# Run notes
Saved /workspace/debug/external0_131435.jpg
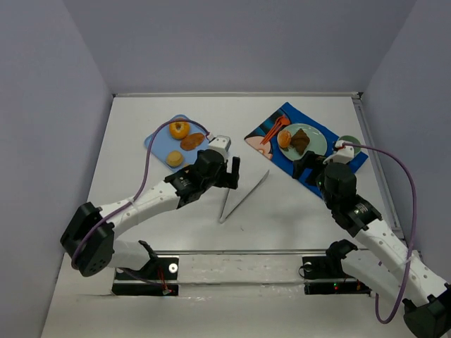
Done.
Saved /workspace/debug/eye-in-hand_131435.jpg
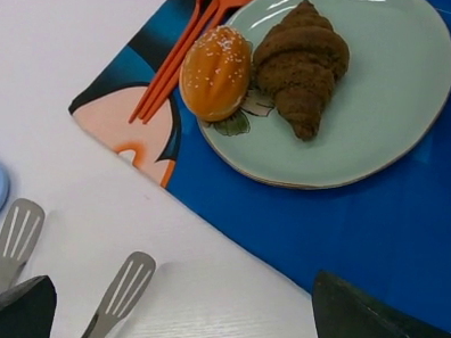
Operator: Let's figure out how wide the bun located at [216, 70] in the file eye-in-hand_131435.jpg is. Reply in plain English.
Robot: About 69 millimetres, judging by the image.
